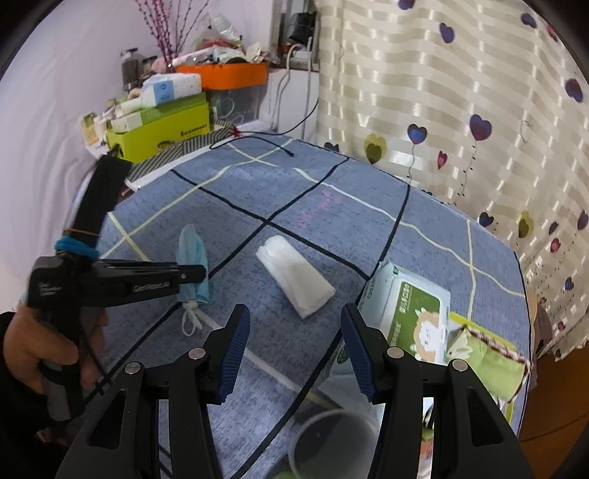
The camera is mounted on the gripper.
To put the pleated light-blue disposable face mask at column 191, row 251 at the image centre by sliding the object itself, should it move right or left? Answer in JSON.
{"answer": "right"}
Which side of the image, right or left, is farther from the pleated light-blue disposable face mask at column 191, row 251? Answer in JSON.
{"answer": "right"}
